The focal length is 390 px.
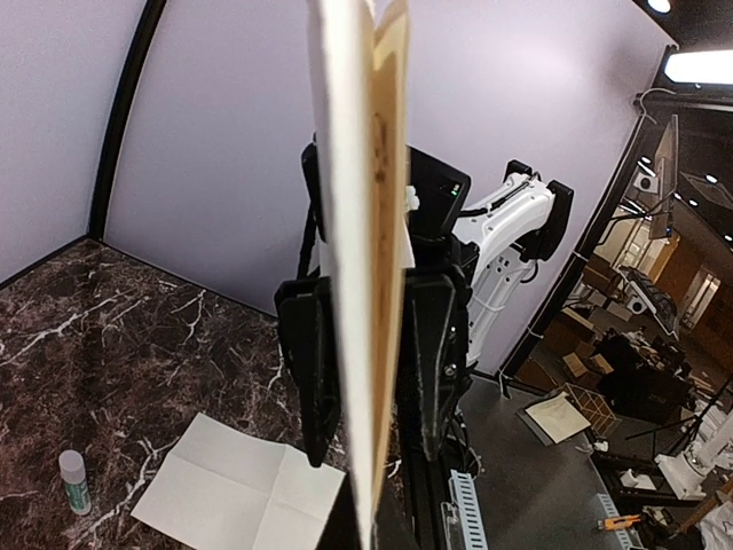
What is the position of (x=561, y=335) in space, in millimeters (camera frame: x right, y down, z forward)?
(1878, 542, 3250)

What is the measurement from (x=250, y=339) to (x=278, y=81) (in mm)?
472

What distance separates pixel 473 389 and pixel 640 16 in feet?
2.97

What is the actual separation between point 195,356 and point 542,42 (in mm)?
832

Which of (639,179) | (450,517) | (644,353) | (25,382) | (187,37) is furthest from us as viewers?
(644,353)

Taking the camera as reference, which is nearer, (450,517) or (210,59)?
(450,517)

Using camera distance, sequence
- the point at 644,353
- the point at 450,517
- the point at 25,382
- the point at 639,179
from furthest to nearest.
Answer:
1. the point at 644,353
2. the point at 639,179
3. the point at 450,517
4. the point at 25,382

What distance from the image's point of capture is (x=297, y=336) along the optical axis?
0.564ft

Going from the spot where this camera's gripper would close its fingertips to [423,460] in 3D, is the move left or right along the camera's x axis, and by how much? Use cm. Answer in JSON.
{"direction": "right", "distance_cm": 10.1}

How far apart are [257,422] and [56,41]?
2.156ft

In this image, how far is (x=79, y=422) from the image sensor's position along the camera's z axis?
1.204ft

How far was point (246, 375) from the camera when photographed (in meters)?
0.58

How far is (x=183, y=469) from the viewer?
1.266 ft

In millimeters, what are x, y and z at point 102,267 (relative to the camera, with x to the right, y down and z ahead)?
(-484, -16, 641)

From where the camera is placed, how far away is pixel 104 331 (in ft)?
1.69

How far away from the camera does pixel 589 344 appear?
3200 mm

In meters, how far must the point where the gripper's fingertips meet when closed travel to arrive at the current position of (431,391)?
0.07

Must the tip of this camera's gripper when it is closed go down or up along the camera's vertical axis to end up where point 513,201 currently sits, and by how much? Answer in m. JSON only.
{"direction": "up", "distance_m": 0.137}

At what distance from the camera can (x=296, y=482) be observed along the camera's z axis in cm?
43.3

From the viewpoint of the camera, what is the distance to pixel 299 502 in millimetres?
410

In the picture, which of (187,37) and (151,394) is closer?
(151,394)

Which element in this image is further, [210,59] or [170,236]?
[170,236]

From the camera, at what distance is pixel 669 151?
1.764 ft

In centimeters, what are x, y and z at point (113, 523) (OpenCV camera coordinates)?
(-24.5, 24.8, 28.8)

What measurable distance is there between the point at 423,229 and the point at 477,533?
456mm

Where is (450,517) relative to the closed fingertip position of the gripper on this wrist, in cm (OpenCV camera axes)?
(12.9, 28.5, 37.9)

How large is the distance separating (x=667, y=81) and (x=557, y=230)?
1.434 feet
